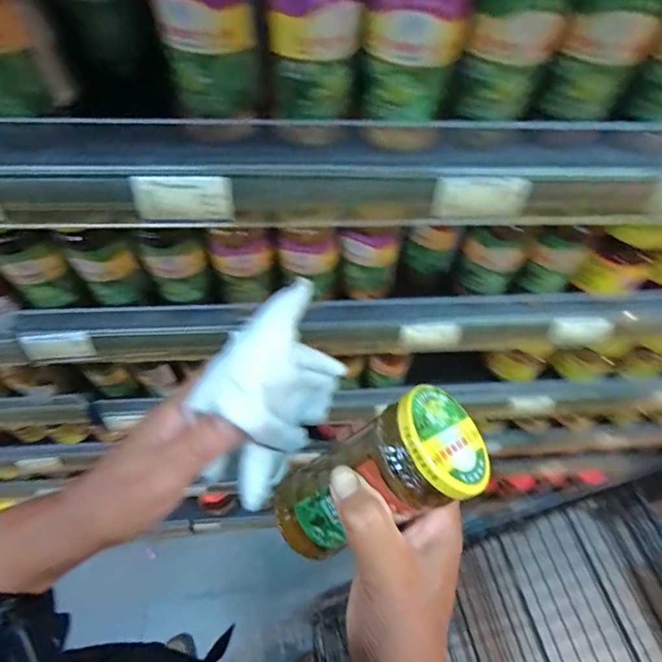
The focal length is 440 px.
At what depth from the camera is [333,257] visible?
1.437 feet

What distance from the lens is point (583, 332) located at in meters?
0.521

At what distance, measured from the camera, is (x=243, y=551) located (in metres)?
1.227

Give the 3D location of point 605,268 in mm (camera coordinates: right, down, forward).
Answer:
(293, -67, 466)

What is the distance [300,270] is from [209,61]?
198 mm

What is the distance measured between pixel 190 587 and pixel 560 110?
1.330 m

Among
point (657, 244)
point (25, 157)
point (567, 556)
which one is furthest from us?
point (567, 556)

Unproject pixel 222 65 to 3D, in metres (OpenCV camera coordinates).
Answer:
(-0.072, -0.177, 0.291)

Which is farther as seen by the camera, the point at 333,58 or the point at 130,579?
the point at 130,579

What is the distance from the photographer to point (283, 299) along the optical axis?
26.5cm

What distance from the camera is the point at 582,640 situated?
1.974ft

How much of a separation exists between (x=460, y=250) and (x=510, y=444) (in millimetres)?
569

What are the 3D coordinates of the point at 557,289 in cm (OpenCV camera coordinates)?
(25.3, -4.6, 48.5)

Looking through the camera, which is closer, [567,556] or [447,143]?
[447,143]

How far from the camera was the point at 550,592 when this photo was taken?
2.091 ft

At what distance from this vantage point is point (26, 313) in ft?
1.508

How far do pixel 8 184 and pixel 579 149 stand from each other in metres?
0.435

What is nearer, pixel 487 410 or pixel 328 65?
pixel 328 65

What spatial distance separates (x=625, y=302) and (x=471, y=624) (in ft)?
1.703

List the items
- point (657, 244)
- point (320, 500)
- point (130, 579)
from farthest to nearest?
point (130, 579)
point (657, 244)
point (320, 500)

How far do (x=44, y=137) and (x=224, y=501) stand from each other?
3.167 ft

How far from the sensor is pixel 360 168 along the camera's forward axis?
329mm

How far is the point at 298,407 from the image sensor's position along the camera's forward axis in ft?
0.973
